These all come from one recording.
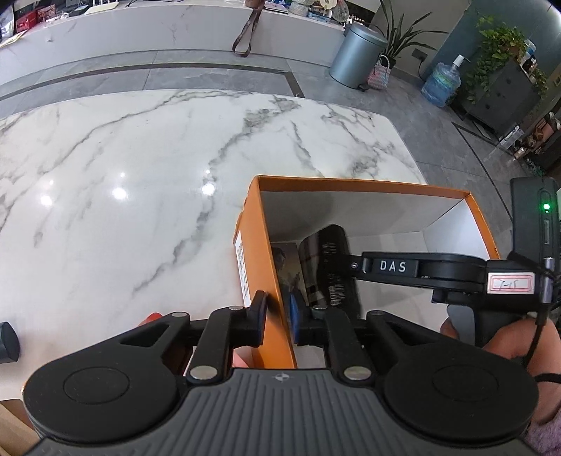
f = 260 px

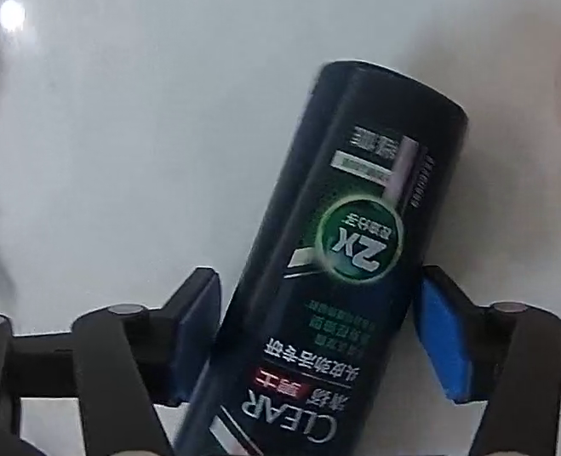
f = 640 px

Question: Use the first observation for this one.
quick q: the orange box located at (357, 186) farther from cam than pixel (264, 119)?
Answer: No

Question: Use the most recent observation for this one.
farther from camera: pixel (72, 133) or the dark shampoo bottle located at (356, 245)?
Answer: Pixel (72, 133)

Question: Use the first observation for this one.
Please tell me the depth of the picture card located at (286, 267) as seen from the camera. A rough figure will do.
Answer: Approximately 26cm

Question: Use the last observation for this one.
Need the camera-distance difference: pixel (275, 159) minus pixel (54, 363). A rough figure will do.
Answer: Approximately 8cm

